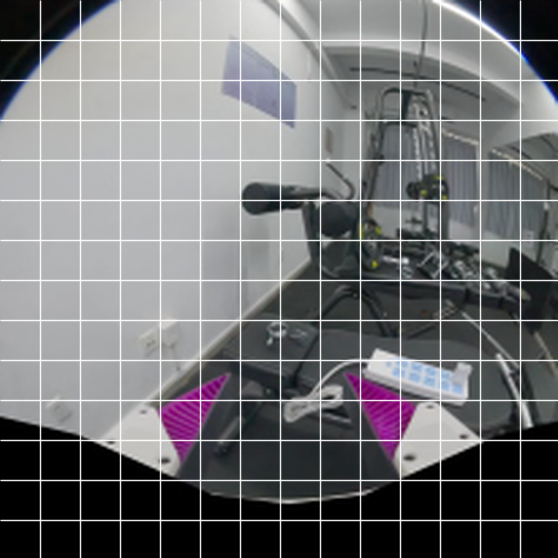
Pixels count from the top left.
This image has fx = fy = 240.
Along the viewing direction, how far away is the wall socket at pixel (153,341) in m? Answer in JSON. {"estimate_m": 0.91}
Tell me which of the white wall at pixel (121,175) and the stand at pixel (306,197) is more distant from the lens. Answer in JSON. {"estimate": "stand"}
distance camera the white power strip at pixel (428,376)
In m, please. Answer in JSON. {"estimate_m": 0.48}
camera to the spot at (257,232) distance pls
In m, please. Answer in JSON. {"estimate_m": 1.59}
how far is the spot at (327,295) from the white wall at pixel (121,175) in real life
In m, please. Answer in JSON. {"estimate_m": 1.85}
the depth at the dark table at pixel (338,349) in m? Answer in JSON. {"estimate_m": 0.66}
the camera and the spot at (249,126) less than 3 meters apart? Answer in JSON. {"estimate": true}
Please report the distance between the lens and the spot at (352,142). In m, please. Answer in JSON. {"estimate_m": 3.51}
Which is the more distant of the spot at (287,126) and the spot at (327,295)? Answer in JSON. {"estimate": "spot at (327,295)"}
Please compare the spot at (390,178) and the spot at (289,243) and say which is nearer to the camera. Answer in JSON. {"estimate": "spot at (289,243)"}
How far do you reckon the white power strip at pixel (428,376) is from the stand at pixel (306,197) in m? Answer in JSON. {"estimate_m": 0.96}
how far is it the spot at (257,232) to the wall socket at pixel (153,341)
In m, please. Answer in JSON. {"estimate_m": 0.98}
